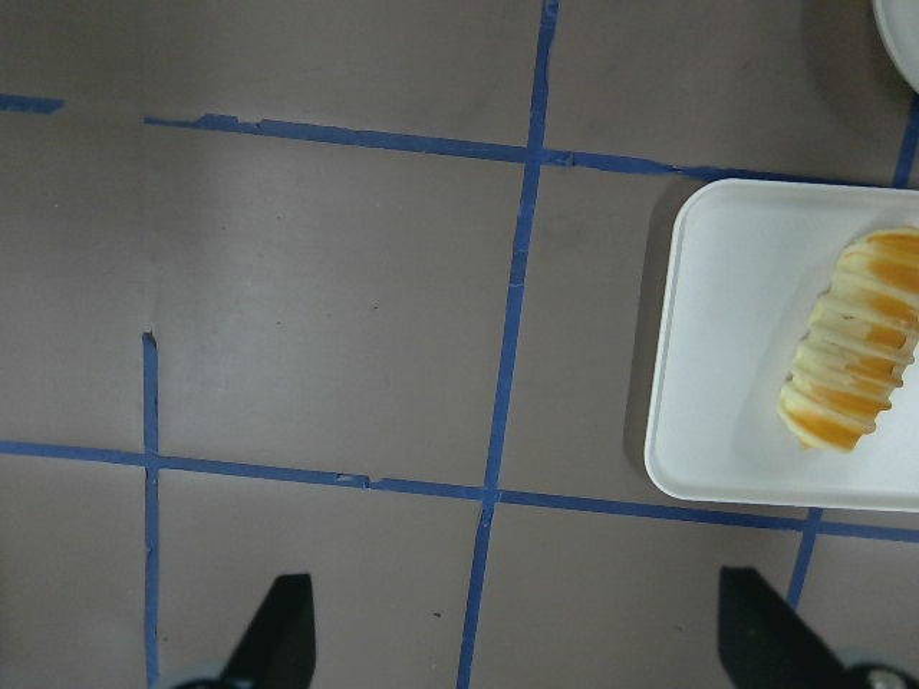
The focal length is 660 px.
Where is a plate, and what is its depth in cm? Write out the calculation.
Position in the image: (757, 244)
Opposite edges: (780, 504), (797, 185)
Size in pixels = √((797 − 780)² + (504 − 185)²) = 319 px
Actual size ≈ 22.4 cm
Depth = focal length × actual size ÷ size in pixels = 660 × 22.4 ÷ 319 = 46.3 cm
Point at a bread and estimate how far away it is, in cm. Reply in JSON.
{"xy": [853, 355], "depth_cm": 41.5}
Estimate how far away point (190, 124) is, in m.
0.421
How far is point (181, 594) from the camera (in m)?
0.503
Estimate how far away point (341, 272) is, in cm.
44.4
